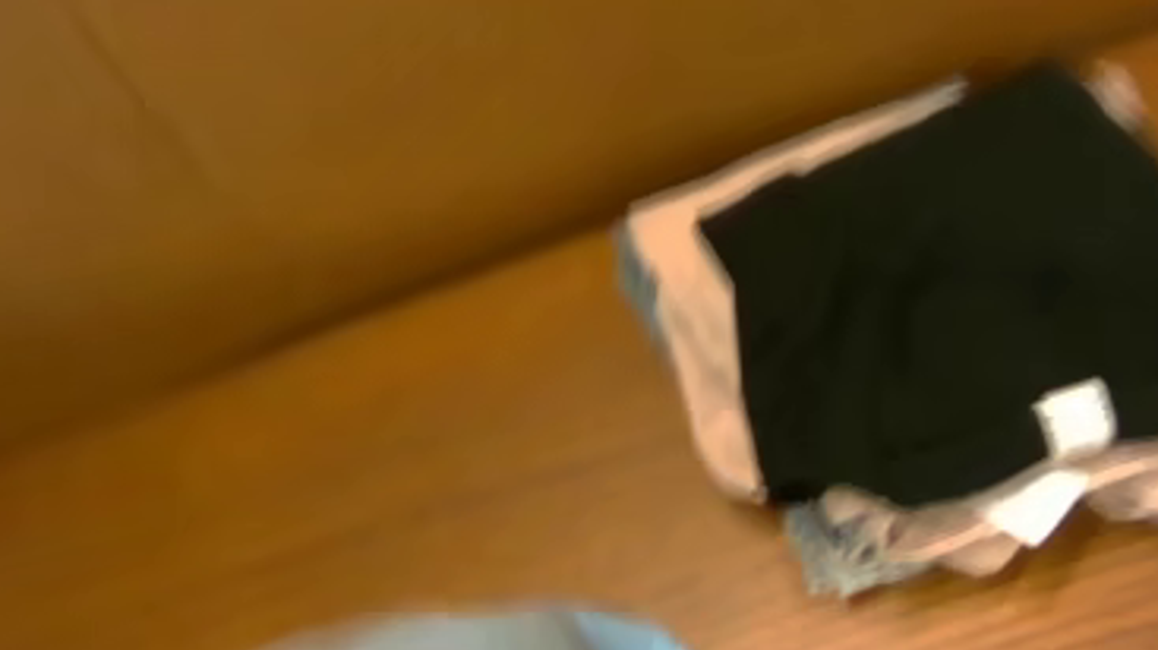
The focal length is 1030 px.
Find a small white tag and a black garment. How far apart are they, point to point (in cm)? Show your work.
Small white tag: at (1030, 512), depth ≈ 46.0 cm
Black garment: at (986, 263), depth ≈ 48.2 cm
Difference across the image ≈ 11.5 cm
Depth difference = 48.2 − 46.0 = 2.2 cm
Distance = √(difference across the image² + depth difference²) = √(11.5² + 2.2²) = 11.7 cm
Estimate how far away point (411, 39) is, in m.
0.540
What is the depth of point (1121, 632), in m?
0.495
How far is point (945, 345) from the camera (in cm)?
46.8
